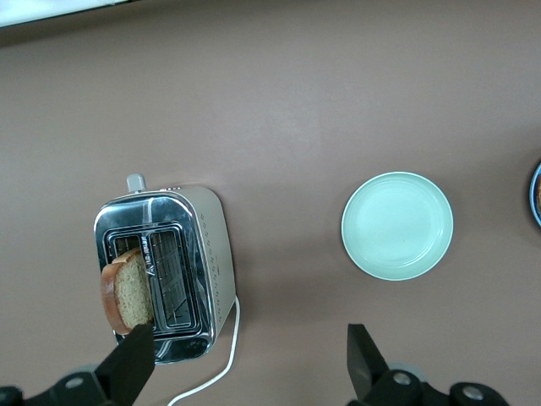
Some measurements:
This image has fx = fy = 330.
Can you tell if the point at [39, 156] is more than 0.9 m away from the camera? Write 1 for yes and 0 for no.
0
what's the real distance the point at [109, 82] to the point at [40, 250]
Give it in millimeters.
approx. 366 mm
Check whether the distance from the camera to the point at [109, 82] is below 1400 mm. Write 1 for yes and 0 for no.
1
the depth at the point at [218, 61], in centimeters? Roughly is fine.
approx. 60 cm
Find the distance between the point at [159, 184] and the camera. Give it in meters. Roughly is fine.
approx. 0.63 m
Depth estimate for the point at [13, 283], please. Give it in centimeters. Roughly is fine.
approx. 67 cm
